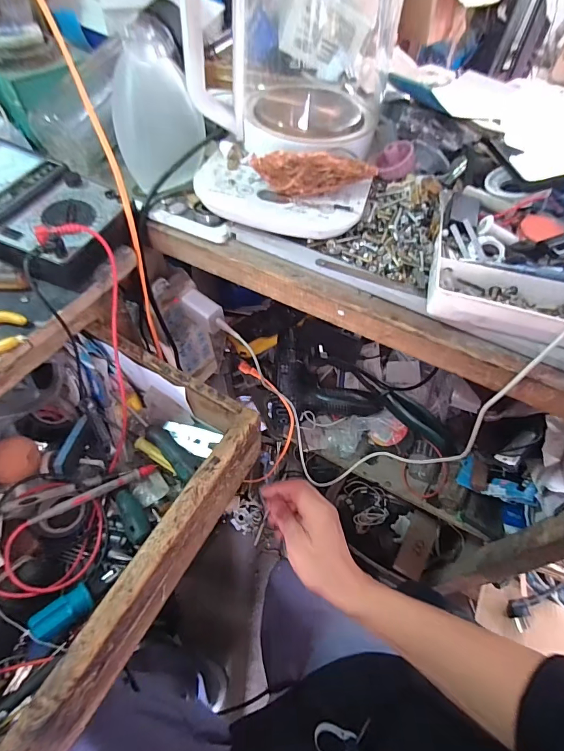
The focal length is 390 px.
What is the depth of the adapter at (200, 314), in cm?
52.2
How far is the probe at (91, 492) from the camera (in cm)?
41.1
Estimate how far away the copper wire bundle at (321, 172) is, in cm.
36.3
